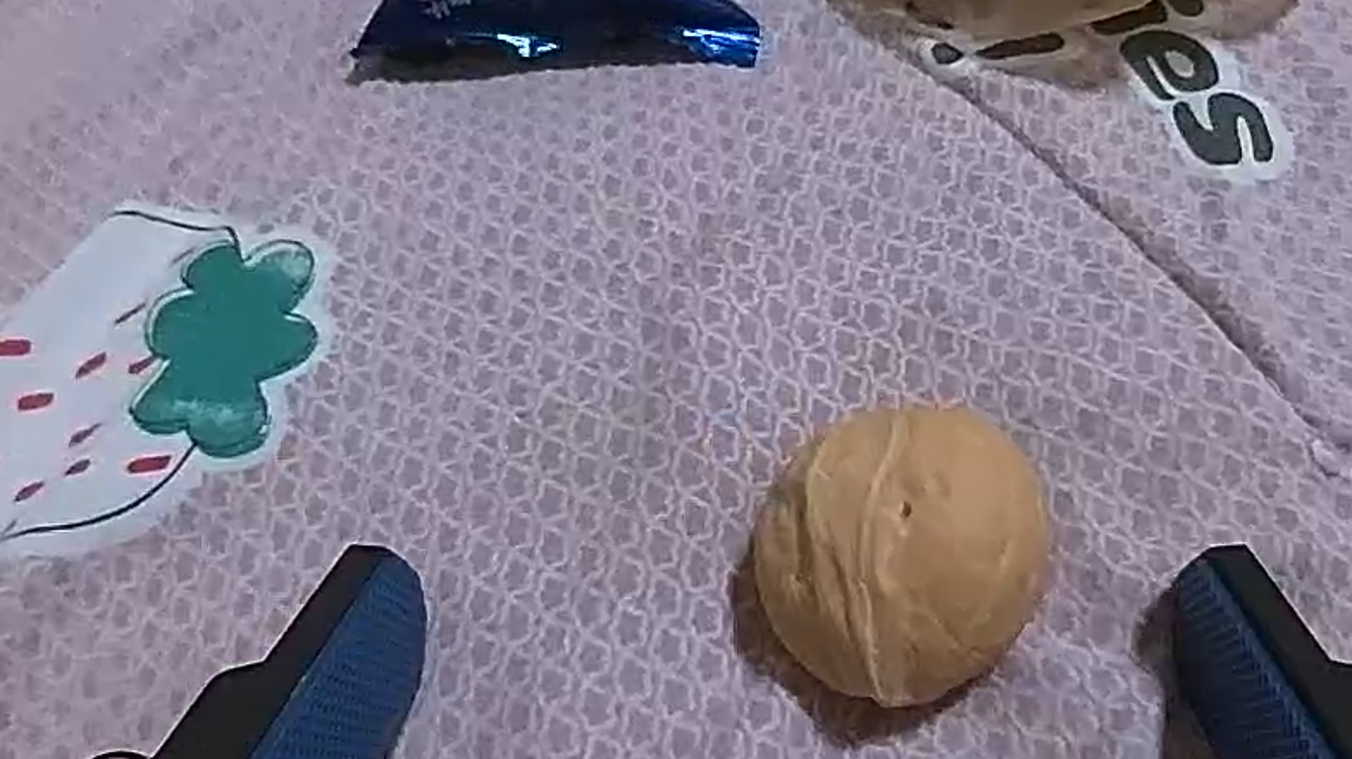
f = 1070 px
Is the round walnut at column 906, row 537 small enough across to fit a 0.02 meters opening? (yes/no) No
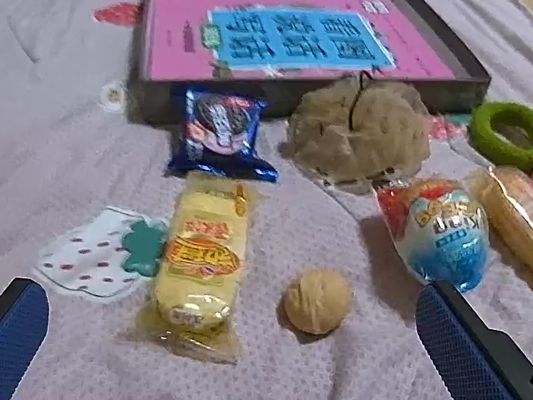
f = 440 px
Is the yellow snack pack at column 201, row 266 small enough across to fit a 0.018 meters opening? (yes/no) No
